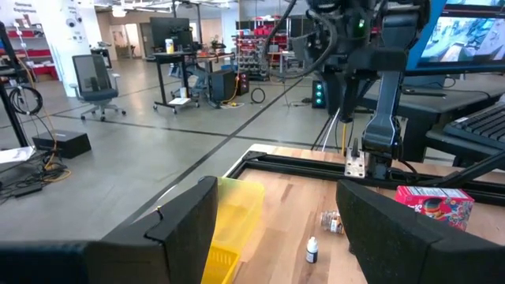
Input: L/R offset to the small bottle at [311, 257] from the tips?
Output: right: 9 cm
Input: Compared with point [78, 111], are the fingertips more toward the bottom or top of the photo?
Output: bottom
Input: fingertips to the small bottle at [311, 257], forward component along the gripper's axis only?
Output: 25 cm
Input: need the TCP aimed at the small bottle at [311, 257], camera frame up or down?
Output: down
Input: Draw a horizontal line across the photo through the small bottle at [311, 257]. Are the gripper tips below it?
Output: no
